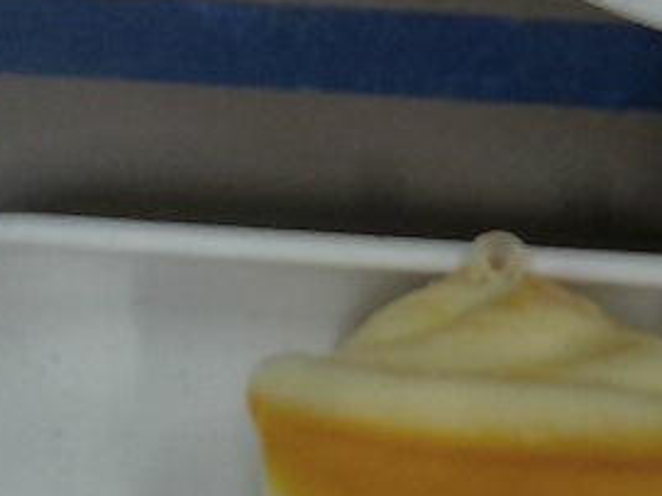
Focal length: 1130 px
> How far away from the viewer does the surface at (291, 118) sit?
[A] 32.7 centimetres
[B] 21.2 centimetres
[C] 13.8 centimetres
C
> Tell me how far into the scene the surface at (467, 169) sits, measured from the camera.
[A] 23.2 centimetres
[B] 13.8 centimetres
B
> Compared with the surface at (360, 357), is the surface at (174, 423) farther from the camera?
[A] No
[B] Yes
B
